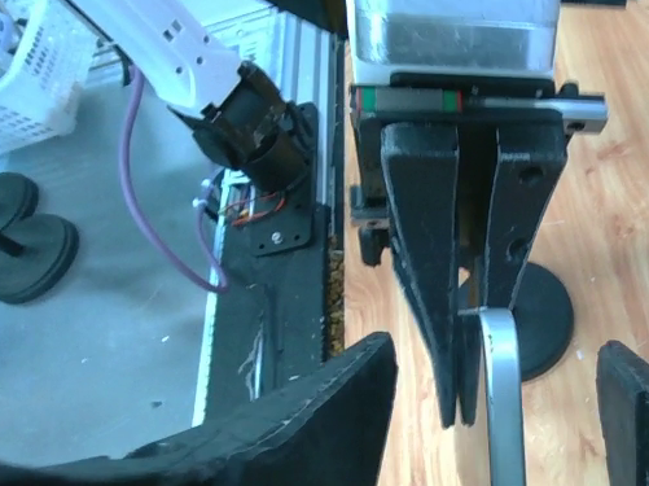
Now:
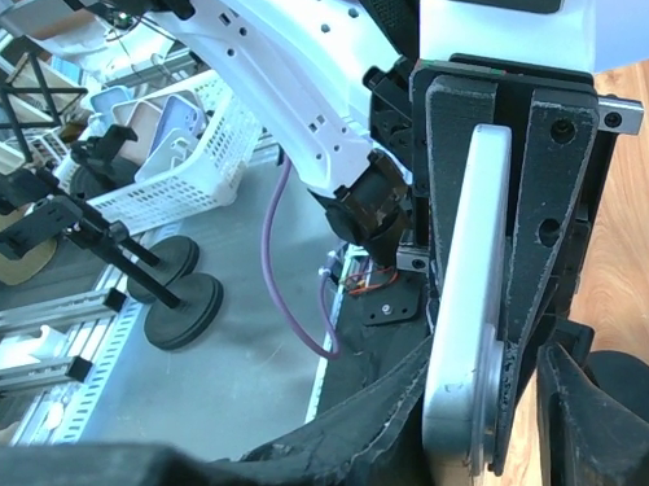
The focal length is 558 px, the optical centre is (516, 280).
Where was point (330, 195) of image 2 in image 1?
[198, 114]
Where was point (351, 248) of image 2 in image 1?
[228, 174]
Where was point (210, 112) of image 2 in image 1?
[22, 20]
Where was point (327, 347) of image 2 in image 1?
[214, 282]
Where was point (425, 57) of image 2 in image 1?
moved
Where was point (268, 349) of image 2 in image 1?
[145, 291]
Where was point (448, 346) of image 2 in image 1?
moved
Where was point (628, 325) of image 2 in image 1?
hidden
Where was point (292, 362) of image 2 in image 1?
[175, 302]
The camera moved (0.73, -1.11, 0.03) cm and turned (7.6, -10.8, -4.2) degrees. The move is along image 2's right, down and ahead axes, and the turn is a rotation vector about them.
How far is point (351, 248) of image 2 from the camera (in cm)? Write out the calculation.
Same point in image 1: (228, 174)
Lens distortion: small
Without the rotation = (228, 174) rotated by (-7.6, 10.8, 4.2) degrees = (359, 239)
Parallax in y = 239 − 248 = -9 px, too small to triangulate
Depth by eye ≈ 70.7 cm
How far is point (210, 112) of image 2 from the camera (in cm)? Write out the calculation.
Same point in image 1: (22, 20)
Lens distortion: small
Without the rotation = (22, 20) rotated by (-7.6, 10.8, 4.2) degrees = (216, 105)
Parallax in y = 105 − 112 = -7 px, too small to triangulate
Depth by eye ≈ 91.5 cm
